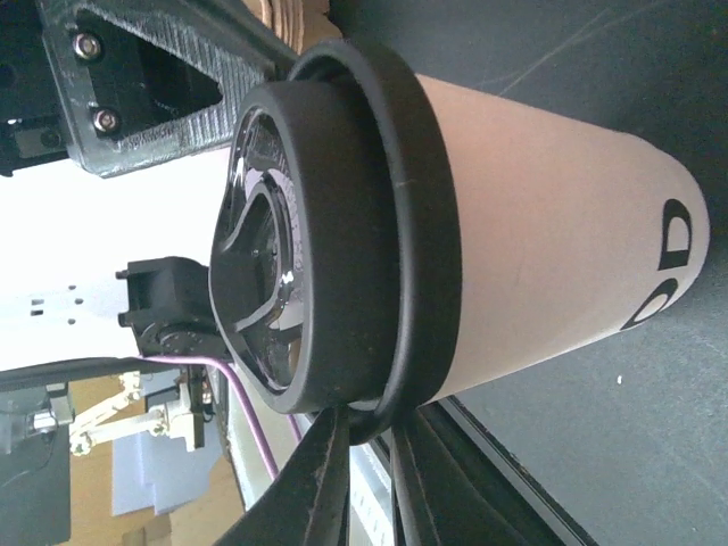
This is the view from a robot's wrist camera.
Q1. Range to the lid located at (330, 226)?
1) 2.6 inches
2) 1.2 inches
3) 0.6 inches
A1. 1) 2.6 inches

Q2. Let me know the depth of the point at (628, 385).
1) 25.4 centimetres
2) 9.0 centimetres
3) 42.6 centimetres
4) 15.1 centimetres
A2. 4) 15.1 centimetres

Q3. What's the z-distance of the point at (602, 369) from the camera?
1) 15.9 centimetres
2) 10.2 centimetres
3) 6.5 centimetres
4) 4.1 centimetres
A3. 1) 15.9 centimetres

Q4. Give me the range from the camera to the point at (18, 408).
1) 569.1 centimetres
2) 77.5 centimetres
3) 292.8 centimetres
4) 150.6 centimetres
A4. 2) 77.5 centimetres

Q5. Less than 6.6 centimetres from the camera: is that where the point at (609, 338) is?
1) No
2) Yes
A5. 1) No

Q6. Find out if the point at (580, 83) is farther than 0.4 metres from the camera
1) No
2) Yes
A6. 1) No

